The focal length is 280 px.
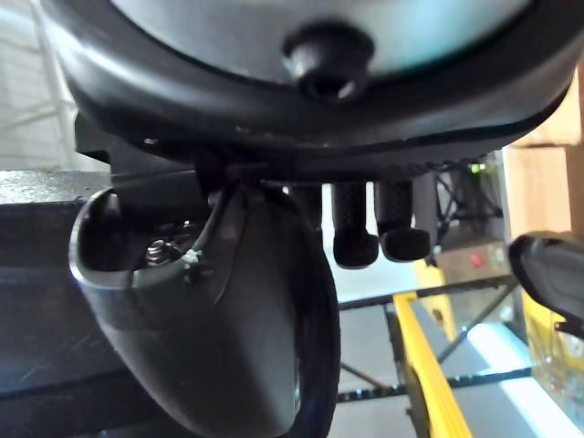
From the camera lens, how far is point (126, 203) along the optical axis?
67mm

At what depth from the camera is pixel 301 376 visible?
0.093m

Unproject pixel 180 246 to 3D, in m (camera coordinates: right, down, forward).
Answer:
(-0.026, 0.005, 0.062)

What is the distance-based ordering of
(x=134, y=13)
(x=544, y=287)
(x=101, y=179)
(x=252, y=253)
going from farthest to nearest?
1. (x=544, y=287)
2. (x=101, y=179)
3. (x=252, y=253)
4. (x=134, y=13)

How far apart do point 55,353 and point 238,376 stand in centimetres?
5.7

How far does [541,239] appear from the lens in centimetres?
44.6

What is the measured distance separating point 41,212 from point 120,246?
0.031 metres

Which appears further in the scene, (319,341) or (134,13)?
(319,341)

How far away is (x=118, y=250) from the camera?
2.53 inches

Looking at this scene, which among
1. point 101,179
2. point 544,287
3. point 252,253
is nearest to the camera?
point 252,253

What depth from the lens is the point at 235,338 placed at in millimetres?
63

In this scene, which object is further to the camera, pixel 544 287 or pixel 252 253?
pixel 544 287

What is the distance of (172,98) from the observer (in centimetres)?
5.2

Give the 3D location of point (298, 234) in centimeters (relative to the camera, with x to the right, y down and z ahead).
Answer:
(0.1, 0.3, 8.8)

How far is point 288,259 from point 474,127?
0.058 m

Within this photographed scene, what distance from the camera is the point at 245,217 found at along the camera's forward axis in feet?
0.224

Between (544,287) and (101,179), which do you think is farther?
(544,287)

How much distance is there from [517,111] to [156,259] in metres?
0.083

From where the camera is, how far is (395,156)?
7.2cm

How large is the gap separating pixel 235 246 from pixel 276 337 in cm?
3.0

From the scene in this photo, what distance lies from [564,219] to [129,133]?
21.55 inches

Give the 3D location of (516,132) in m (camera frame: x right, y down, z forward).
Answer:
(0.052, -0.022, 0.066)

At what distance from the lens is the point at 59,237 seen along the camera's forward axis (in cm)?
7.6
